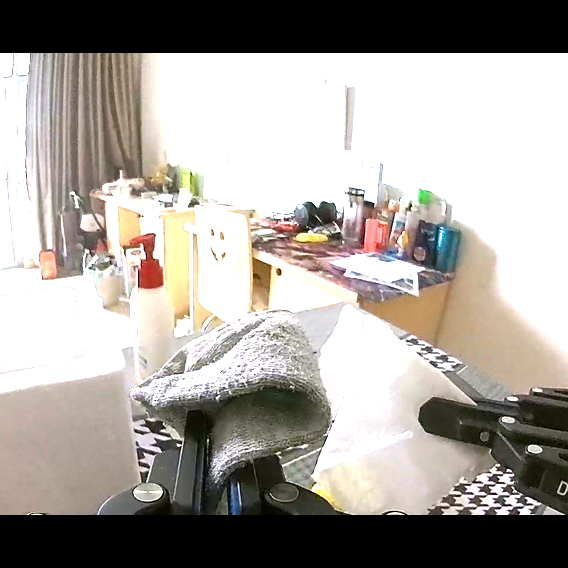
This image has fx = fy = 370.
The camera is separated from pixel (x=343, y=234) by 54.4 inches.
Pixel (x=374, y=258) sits 47.6 inches from the camera.
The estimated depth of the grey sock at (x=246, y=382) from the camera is 3.7 inches.
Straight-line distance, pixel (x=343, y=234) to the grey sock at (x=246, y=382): 52.3 inches.
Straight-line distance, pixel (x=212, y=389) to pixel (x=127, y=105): 156.6 inches.
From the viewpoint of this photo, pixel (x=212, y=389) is 3.7 inches away.
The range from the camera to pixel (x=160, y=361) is 13.9 inches.
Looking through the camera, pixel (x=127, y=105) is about 127.3 inches away.
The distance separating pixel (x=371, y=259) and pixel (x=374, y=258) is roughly 1.1 inches.
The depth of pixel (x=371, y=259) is 46.7 inches.
